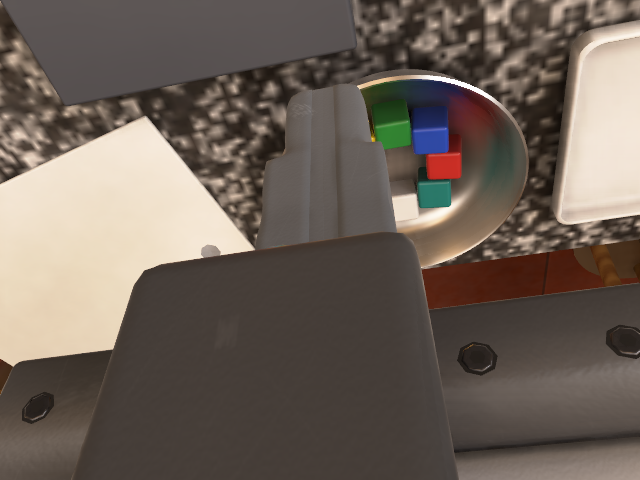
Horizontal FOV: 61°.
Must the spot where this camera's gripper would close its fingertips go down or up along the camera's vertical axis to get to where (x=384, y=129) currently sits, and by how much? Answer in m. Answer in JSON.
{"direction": "up", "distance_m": 0.023}

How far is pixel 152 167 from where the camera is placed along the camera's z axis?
1.030ft

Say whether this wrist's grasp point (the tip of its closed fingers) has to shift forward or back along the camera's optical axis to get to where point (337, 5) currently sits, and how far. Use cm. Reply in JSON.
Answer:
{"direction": "forward", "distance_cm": 6.7}

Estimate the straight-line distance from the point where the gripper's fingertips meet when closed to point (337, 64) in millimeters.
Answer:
130

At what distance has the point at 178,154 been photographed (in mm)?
311

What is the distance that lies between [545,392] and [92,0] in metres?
0.228

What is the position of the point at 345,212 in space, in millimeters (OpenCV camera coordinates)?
(5, -5, 107)

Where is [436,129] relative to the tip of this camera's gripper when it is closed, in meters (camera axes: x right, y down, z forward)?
(0.054, -0.023, 0.111)

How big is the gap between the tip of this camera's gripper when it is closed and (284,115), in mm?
144

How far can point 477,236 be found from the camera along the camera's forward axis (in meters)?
0.308

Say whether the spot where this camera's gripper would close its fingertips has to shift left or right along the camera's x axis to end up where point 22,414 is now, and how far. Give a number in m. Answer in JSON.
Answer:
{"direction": "left", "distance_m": 0.046}

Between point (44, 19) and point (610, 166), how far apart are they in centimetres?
30.1

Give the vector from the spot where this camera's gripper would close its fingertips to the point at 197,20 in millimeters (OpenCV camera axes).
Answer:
(-55, -60, 71)

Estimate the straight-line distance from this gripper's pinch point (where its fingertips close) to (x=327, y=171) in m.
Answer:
0.040

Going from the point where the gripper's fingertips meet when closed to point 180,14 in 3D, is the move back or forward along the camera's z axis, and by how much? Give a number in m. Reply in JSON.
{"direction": "forward", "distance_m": 0.069}

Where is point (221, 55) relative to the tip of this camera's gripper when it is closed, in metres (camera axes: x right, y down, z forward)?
(-0.047, -0.049, 0.082)

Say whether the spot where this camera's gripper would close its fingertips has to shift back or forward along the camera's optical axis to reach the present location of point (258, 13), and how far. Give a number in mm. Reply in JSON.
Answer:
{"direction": "forward", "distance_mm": 69}

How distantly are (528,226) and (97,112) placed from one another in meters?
0.269

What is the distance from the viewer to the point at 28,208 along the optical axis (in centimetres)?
33.6

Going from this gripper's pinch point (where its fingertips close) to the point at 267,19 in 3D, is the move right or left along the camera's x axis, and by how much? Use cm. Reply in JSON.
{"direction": "left", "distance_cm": 2.5}
